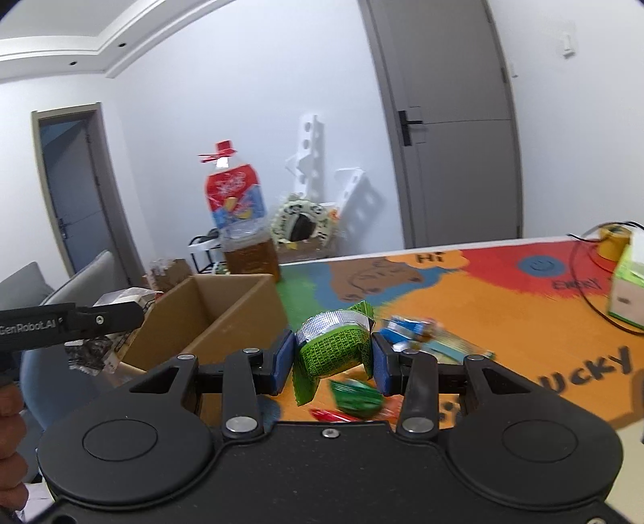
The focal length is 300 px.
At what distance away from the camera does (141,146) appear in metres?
2.145

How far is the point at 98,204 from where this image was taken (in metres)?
2.193

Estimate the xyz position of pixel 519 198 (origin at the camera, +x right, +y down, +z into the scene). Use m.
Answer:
(1.269, -0.459, 1.700)

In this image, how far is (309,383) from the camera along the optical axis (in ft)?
0.408

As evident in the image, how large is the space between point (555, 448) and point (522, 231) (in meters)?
2.182

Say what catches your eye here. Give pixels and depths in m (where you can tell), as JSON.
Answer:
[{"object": "crumpled green snack packet", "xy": [332, 349], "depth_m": 0.121}, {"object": "colourful tablecloth", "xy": [503, 306], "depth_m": 0.363}, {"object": "green-and-white carton", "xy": [628, 290]}]

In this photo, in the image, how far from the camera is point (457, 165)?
5.685 feet

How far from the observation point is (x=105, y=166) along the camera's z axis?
206.6 cm

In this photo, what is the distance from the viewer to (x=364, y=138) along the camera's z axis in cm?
180.0

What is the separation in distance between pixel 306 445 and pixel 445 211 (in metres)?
2.016

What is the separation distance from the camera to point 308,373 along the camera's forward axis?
12.1 centimetres

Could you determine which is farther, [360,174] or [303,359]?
[360,174]

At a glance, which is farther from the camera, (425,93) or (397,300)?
(425,93)

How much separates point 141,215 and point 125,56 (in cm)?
156.9

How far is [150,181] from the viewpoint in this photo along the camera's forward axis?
89.58 inches

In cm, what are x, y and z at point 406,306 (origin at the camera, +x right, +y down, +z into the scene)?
(11.0, 5.9, 42.4)

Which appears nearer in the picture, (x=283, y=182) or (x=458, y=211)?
(x=458, y=211)

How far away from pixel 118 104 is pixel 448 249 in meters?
3.050
